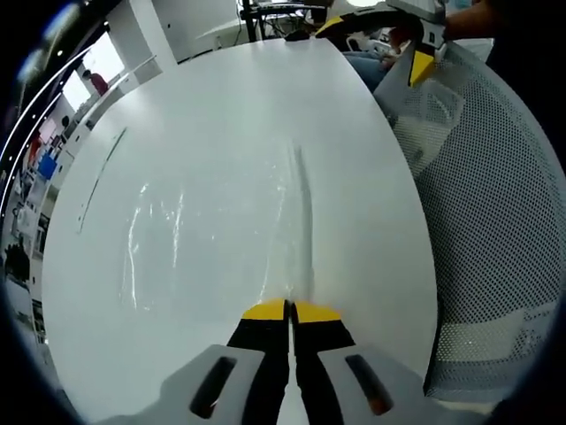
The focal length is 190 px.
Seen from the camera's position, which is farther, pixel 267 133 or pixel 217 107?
pixel 217 107

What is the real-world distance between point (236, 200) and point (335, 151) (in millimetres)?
121

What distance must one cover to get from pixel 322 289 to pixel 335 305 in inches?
0.70

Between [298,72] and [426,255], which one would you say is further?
[298,72]

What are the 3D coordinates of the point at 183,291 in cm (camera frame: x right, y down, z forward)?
(-10.1, 7.7, 15.0)

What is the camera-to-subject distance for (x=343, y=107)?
9.20 inches

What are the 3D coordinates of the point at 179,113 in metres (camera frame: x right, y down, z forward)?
(-0.213, -0.194, 0.285)

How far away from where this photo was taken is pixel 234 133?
0.230 m

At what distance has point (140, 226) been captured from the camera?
0.614ft

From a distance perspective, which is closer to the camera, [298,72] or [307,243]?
[307,243]

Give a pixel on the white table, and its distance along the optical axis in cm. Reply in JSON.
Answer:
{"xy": [221, 106], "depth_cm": 26.7}

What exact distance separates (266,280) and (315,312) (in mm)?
69

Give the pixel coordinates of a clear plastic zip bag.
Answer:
[212,239]

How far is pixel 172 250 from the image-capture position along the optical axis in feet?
0.555

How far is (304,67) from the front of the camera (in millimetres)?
309

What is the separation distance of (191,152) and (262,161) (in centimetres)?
11.1

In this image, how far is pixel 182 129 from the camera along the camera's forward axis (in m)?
0.256

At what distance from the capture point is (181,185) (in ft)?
0.666

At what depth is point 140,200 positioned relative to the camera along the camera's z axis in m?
0.204
